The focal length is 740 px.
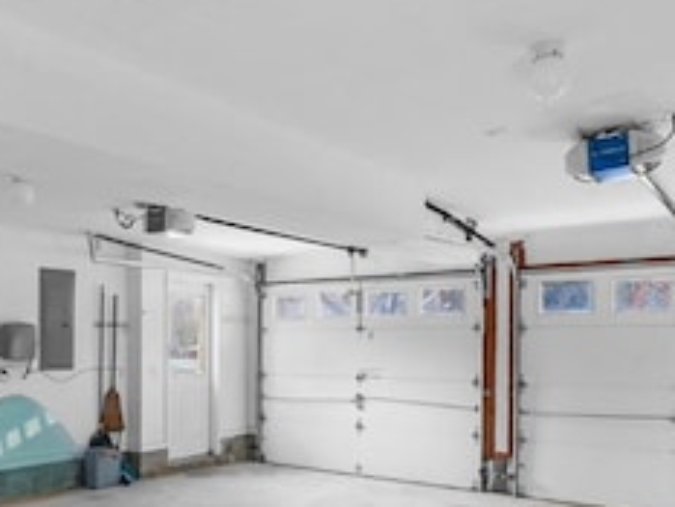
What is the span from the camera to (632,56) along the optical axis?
2961mm

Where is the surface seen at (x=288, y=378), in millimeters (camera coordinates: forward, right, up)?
(8393, -606, -1471)

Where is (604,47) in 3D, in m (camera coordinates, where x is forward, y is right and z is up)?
(2.88, 0.96, 0.73)

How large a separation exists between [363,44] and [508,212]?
3618 millimetres

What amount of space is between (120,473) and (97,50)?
5.05 m

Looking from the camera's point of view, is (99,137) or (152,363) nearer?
(99,137)

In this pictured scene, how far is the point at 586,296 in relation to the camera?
22.3ft

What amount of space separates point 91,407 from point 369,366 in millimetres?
2915

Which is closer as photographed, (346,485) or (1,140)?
(1,140)

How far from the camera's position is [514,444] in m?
6.90

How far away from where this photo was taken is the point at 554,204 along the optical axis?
5.81 meters

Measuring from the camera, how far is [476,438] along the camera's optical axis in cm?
717

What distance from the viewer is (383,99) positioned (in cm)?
343

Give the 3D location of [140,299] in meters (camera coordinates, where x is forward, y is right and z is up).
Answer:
(7.32, -2.02, -0.50)

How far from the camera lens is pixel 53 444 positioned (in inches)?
254

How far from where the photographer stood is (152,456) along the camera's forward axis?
7343mm

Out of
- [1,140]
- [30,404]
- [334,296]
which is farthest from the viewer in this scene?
[334,296]

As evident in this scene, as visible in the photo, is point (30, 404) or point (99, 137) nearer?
point (99, 137)

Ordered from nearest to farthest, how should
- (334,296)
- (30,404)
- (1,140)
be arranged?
(1,140)
(30,404)
(334,296)

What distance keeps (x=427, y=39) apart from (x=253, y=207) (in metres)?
2.16

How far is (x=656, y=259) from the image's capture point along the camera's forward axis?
21.4 ft

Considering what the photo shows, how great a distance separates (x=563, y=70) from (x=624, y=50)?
0.25 metres

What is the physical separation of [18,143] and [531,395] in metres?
5.35
